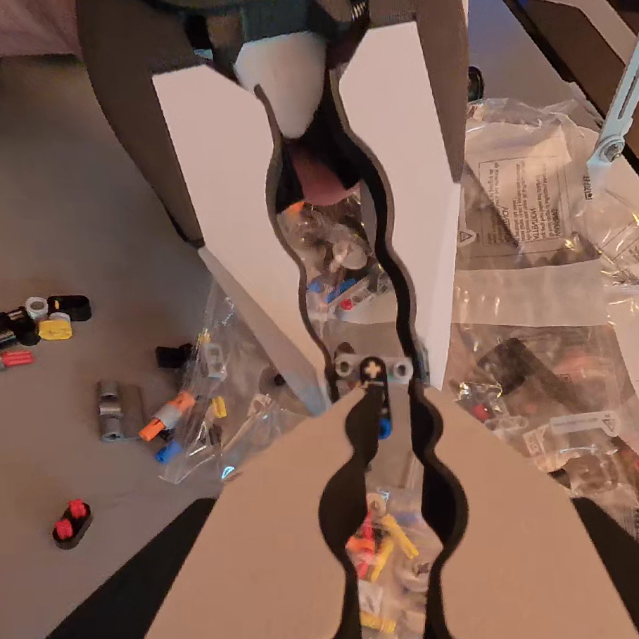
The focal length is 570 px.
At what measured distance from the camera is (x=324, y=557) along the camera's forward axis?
7.8cm

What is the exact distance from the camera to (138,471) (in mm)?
222

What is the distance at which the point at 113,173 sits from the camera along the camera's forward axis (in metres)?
0.317

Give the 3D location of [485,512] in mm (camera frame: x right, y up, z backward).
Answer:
(27, -31, -84)

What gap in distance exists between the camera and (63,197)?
0.299 metres

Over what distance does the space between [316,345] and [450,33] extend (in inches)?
3.50

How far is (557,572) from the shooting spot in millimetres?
71

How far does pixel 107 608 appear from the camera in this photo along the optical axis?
7.3cm

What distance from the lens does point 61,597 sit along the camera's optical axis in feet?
0.614

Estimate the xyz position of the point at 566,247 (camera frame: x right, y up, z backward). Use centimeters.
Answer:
(14.2, 3.8, -32.1)

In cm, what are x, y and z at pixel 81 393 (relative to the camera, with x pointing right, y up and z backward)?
(-9.2, -3.3, -23.8)

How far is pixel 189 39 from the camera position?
0.171m

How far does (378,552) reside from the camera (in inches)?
8.43

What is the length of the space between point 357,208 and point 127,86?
16.9 centimetres
